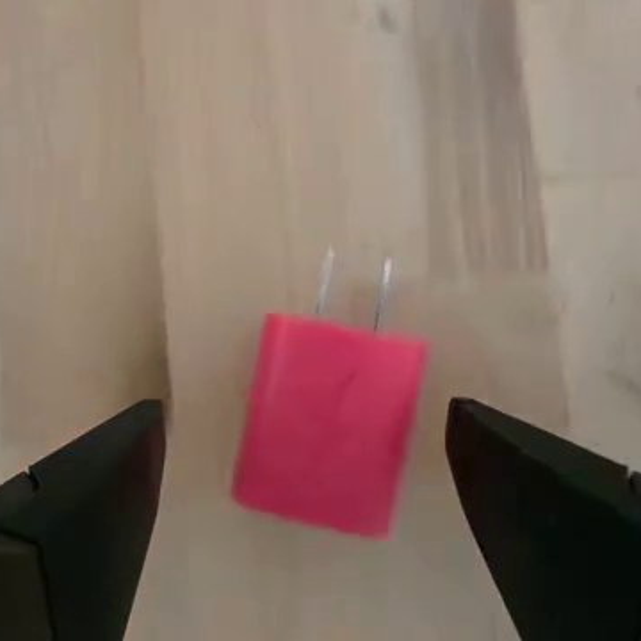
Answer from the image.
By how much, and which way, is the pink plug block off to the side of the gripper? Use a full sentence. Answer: Compared with the fingertips, the pink plug block sits off to the side by 0.4 centimetres to the right.
